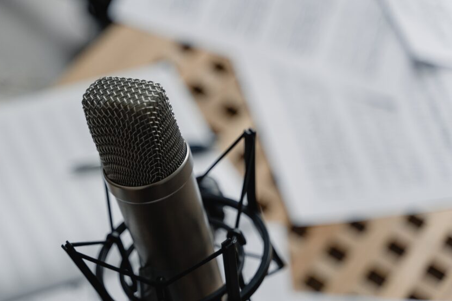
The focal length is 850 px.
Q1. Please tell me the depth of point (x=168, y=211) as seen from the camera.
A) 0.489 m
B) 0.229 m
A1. A

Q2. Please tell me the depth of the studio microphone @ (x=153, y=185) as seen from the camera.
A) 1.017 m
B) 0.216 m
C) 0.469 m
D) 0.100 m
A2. C

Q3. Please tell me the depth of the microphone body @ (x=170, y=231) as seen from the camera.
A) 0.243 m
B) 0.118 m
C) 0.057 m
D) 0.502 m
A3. D

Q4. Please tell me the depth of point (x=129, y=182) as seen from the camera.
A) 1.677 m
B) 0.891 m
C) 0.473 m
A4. C

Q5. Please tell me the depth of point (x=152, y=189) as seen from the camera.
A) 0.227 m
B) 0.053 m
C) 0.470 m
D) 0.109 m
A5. C

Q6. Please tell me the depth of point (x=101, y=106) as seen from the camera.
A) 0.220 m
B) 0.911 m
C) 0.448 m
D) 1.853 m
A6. C

